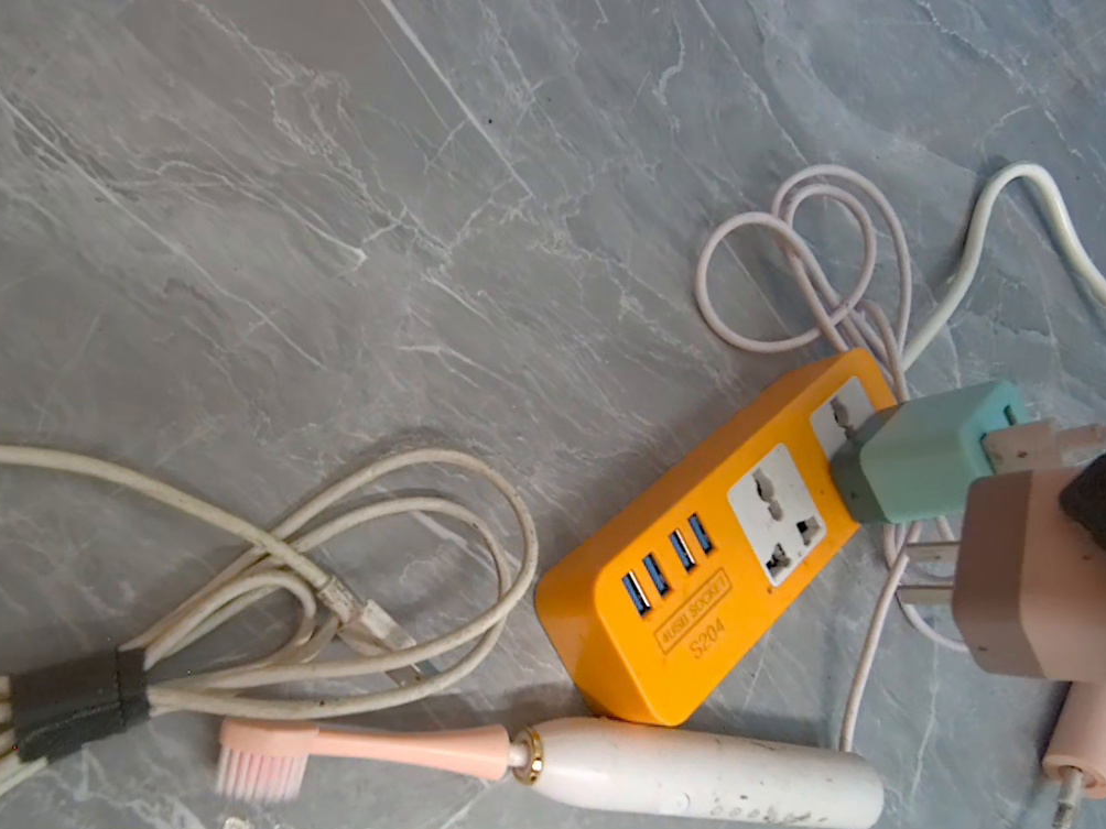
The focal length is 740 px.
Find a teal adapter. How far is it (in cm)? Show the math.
Position in the image: (910, 467)
Edge pixels: (919, 397), (944, 514)
Apparent span = √((944 - 919)² + (514 - 397)²) = 120 px
Actual span ≈ 3.8 cm
Depth = focal length · actual span / apparent span = 740 · 3.8 / 120 = 23.4 cm
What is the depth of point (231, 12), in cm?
21.7
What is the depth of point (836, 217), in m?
0.332
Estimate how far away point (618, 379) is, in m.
0.261
